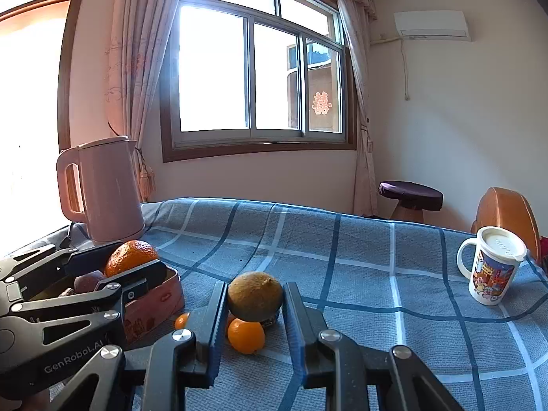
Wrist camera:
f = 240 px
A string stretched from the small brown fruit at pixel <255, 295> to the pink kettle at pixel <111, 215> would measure 457 mm.
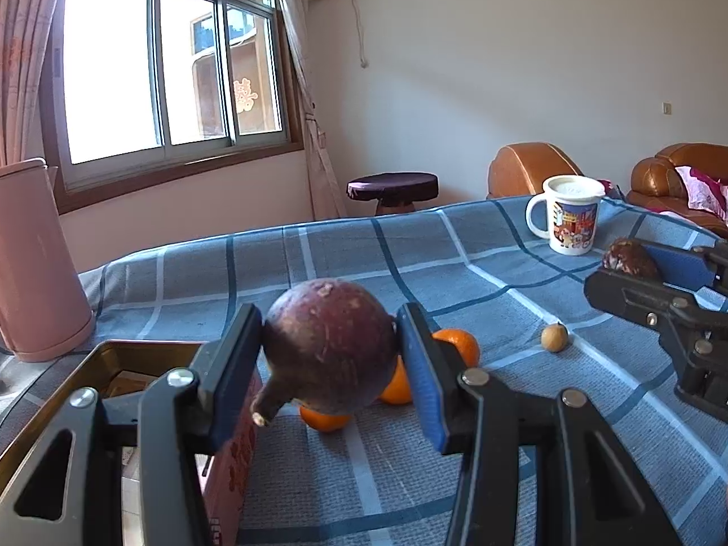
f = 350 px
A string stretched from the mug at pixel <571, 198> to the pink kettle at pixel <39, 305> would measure 681 mm.
